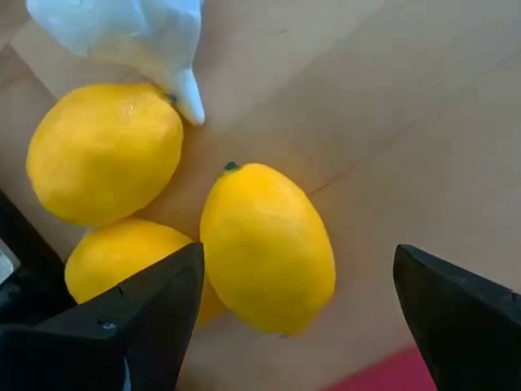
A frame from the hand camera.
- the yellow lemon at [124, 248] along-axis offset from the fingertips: 0.03 metres
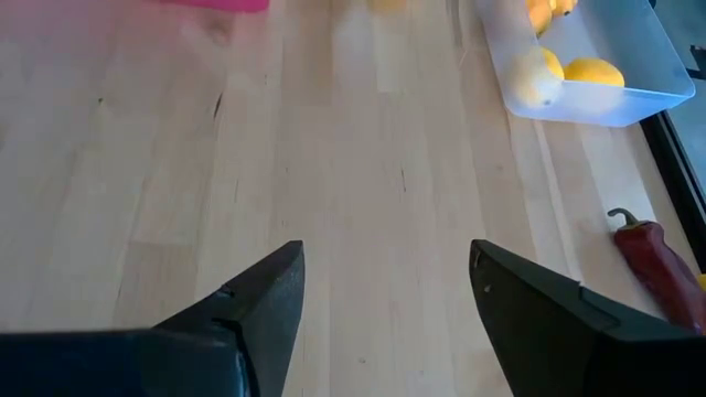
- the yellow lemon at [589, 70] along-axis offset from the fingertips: 0.30 metres
